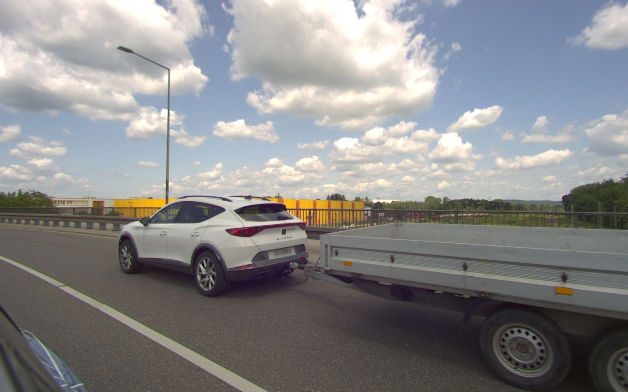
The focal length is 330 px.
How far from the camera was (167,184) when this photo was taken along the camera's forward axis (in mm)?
17687

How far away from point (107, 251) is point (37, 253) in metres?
1.90

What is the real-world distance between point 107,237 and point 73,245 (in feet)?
6.68

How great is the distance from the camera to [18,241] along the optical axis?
12.4m

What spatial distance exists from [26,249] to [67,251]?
1.84 metres

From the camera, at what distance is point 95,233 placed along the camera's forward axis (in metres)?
14.4

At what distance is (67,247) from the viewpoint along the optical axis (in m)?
10.7

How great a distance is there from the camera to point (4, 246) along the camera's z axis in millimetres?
11204

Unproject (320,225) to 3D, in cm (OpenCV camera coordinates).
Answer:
(14, 39, 427)

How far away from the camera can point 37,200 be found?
6520 cm

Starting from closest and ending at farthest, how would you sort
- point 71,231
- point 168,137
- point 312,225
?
point 312,225 < point 71,231 < point 168,137

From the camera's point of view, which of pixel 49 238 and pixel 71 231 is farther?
pixel 71 231

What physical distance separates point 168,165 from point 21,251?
8460 mm

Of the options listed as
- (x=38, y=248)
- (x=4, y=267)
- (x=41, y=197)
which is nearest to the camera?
(x=4, y=267)

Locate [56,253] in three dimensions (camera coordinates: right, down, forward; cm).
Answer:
(-732, 165, 944)

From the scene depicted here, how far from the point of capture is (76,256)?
8755 mm

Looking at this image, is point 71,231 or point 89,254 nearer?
point 89,254

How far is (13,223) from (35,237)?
13.3 metres

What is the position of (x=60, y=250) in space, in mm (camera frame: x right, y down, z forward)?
(-7612, 1639, 9980)

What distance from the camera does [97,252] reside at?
30.9 feet

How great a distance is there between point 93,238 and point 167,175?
5397mm

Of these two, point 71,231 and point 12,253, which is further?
point 71,231

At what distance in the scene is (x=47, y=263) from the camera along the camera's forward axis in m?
7.87
